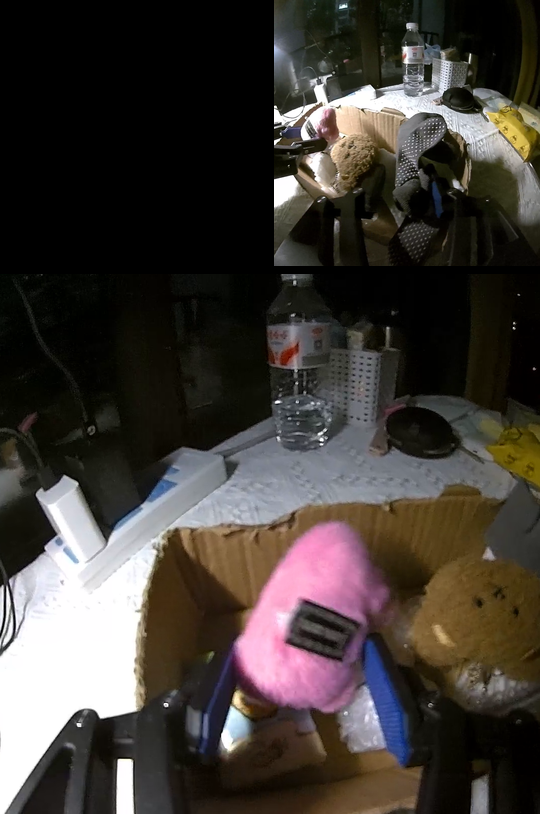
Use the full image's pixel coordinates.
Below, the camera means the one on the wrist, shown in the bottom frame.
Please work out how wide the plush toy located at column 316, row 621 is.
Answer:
Around 1.7in.
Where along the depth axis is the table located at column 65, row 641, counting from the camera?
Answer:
Around 6.6in.
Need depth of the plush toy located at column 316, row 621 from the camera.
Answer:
Around 4.1in.
